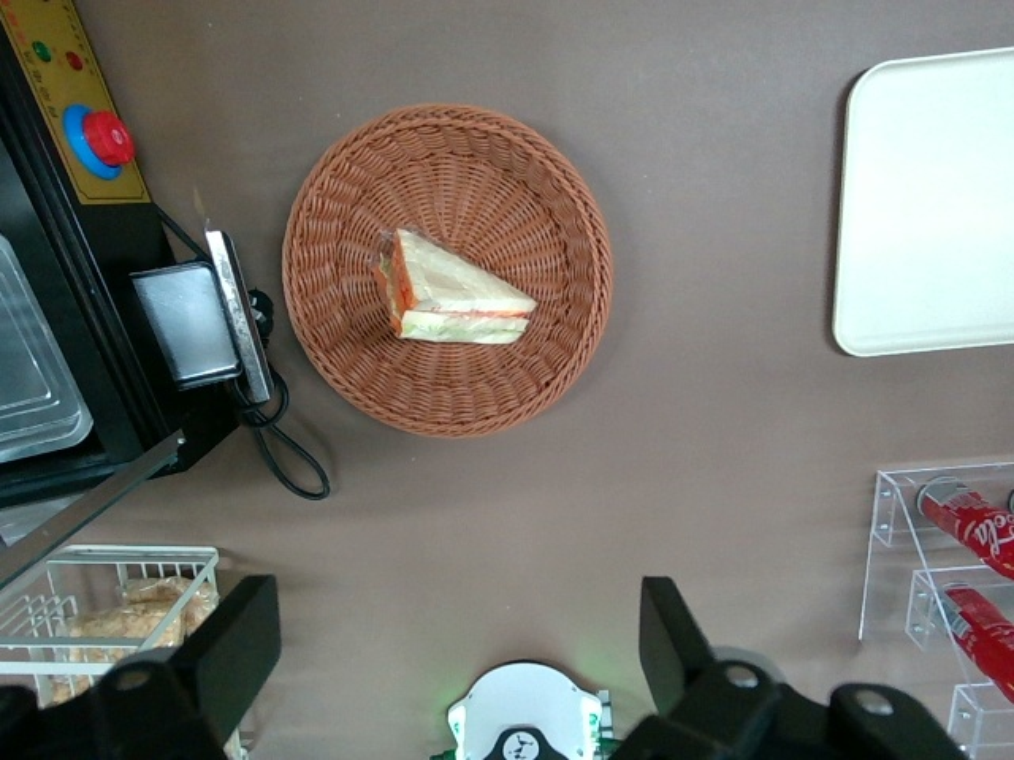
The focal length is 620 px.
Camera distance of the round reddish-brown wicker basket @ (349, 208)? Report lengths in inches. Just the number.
22.1
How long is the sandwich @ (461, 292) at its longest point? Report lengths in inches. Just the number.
5.4
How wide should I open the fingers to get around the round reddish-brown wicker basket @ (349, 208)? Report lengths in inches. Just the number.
11.4
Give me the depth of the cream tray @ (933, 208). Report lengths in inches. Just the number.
22.3
